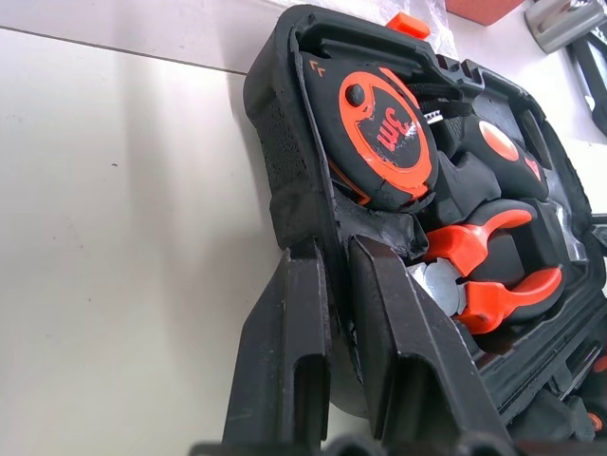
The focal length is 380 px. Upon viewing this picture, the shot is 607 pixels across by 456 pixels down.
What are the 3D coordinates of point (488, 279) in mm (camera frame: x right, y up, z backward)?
(73, -19, -144)

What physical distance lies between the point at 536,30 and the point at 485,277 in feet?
1.483

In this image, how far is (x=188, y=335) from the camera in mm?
102

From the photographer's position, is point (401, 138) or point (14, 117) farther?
point (401, 138)

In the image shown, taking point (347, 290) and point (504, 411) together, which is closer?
point (347, 290)

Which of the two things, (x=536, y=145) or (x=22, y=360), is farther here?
(x=536, y=145)

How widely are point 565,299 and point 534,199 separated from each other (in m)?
0.051

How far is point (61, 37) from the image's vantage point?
0.107 m

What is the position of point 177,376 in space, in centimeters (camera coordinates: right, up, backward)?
(-3.2, -3.9, -9.8)

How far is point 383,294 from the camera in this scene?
0.069 m

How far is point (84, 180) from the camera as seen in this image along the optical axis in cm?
9.9

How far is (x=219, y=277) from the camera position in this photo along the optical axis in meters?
0.111

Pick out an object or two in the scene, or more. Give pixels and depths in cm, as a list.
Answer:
- round tape measure (384, 133): 12.3 cm

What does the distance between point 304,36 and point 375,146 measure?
0.041 m

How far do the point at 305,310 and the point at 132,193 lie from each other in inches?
2.62

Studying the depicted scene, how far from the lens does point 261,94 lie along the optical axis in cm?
11.1

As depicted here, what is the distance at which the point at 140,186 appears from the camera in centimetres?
10.7

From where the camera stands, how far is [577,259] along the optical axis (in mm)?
191
